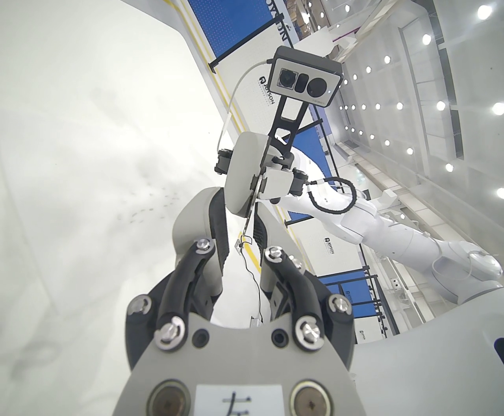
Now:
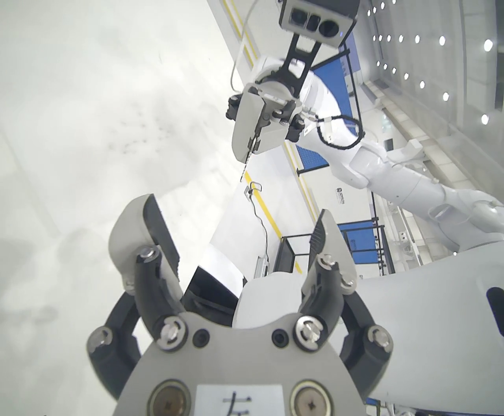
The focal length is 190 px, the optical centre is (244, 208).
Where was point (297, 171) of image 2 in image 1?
[285, 223]
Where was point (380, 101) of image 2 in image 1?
[352, 158]
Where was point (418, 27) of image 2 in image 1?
[377, 97]
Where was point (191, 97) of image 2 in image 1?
[189, 165]
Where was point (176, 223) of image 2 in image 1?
hidden
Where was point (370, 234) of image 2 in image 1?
[364, 284]
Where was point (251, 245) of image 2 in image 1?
[243, 303]
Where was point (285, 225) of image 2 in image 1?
hidden
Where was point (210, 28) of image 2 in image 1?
[205, 106]
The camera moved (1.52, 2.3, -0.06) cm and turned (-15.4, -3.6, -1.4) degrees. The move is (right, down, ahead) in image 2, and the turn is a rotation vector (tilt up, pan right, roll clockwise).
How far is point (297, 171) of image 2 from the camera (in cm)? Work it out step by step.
Match in image 1: (285, 223)
Lens distortion: small
Corrected for the turn = (285, 223) rotated by (15.4, 3.6, 1.4) degrees = (299, 172)
Disparity in x = 299 - 297 = 2 px, too small to triangulate
Estimated depth: about 353.5 cm
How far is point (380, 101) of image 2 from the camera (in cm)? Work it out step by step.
Match in image 1: (352, 158)
Lens distortion: too large to triangulate
Estimated depth: about 501.4 cm
